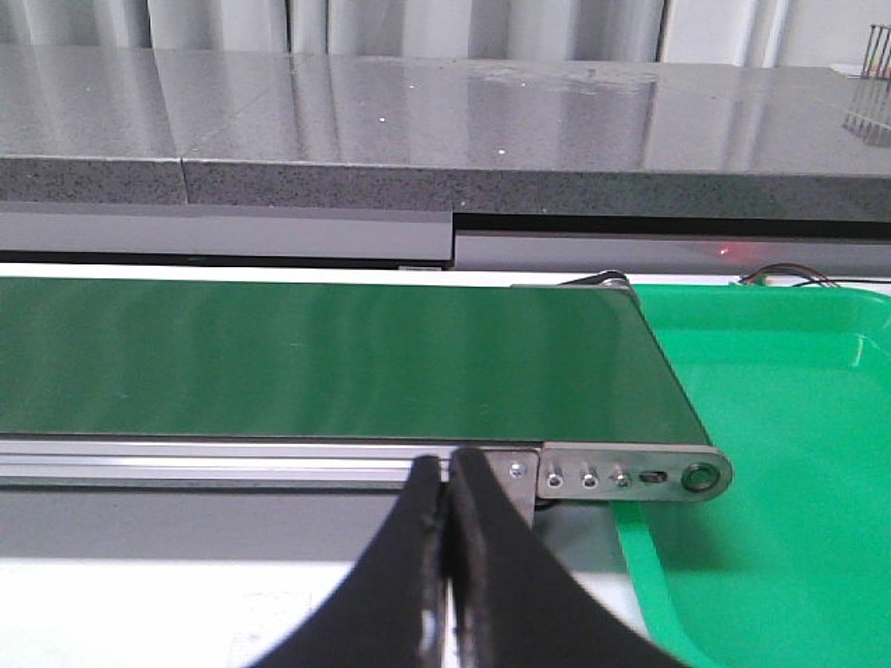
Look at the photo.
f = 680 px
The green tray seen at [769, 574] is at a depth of 317 mm.
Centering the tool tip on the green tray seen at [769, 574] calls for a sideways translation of 146 mm to the right.
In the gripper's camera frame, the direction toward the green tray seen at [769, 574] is down.
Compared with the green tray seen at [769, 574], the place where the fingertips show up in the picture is higher.
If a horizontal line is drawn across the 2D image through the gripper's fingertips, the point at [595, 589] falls below it.
